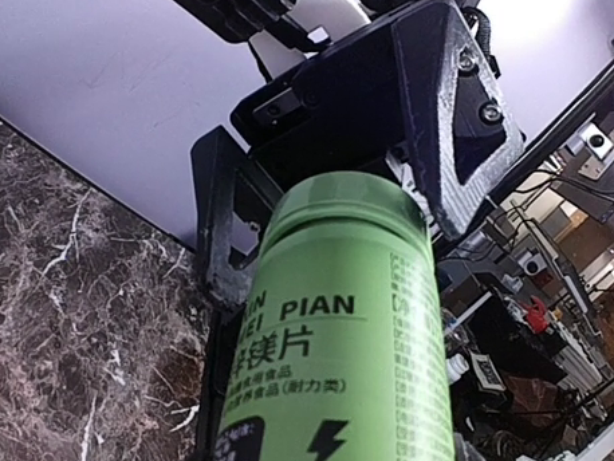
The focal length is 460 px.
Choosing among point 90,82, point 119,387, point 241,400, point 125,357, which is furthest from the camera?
point 90,82

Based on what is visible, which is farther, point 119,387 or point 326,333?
point 119,387

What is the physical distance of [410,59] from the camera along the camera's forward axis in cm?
13.3

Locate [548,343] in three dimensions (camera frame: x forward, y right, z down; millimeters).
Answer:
(3456, 2047, 968)

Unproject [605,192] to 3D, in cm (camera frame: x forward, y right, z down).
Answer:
(59.3, 45.0, -5.7)

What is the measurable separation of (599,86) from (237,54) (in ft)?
1.946

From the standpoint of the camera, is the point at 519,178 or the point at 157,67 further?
the point at 519,178

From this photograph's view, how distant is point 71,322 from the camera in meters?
0.445

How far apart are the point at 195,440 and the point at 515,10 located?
720 mm

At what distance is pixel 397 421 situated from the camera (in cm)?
7.1

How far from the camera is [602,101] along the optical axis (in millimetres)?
653

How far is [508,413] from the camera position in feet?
9.628

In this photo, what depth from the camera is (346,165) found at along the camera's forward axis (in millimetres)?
203

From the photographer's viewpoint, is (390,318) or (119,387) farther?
(119,387)

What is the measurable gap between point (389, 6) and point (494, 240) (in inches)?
26.66

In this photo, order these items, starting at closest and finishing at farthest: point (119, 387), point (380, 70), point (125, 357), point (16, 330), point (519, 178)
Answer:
point (380, 70)
point (16, 330)
point (119, 387)
point (125, 357)
point (519, 178)

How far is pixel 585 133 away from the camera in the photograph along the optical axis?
67.6 centimetres

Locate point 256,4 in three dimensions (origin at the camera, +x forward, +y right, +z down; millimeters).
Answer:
(149, -18, -80)

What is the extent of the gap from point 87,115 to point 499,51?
0.644 meters

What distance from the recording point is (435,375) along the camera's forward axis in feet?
0.281

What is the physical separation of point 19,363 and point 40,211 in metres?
0.224

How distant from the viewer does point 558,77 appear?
64.8 cm

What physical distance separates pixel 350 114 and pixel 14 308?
0.402 metres
